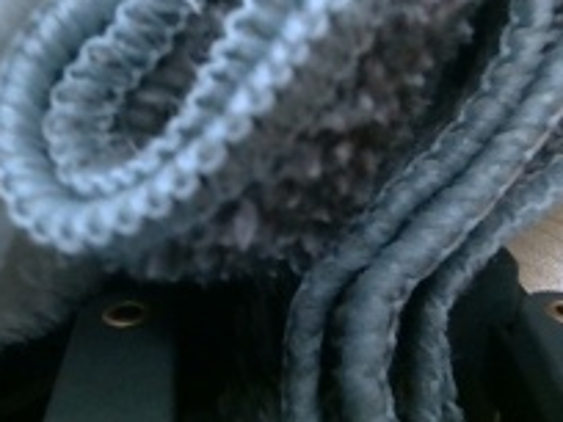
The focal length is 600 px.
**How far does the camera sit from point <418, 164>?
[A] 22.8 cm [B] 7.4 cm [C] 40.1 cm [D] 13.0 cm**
B

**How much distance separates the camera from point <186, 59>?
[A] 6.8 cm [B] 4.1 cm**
A

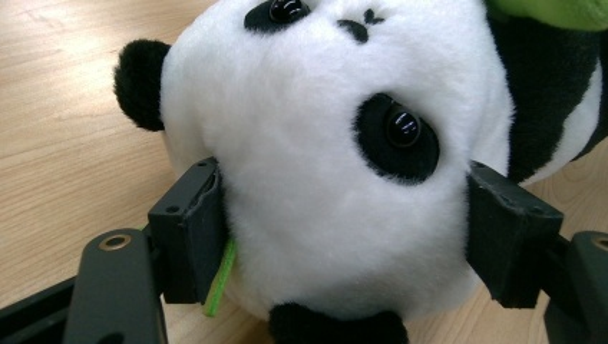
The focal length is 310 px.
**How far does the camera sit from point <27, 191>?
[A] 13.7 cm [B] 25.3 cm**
A

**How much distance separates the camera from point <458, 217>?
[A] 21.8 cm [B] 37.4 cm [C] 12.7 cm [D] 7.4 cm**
D

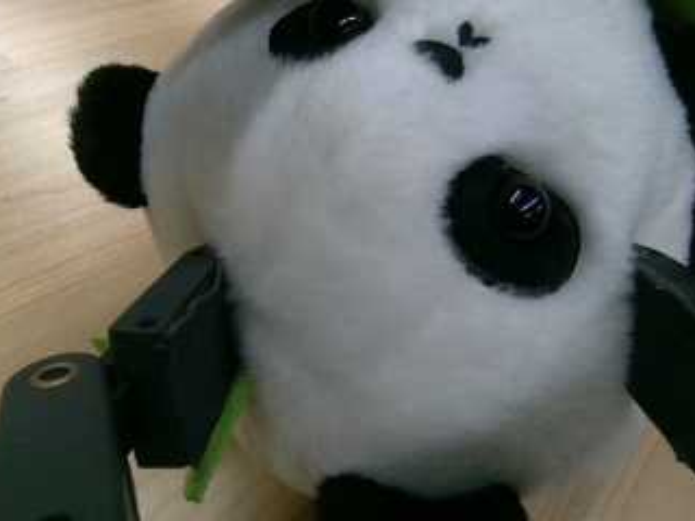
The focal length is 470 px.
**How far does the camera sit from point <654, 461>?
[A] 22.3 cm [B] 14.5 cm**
B

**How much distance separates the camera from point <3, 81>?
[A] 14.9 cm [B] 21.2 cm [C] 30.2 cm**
B

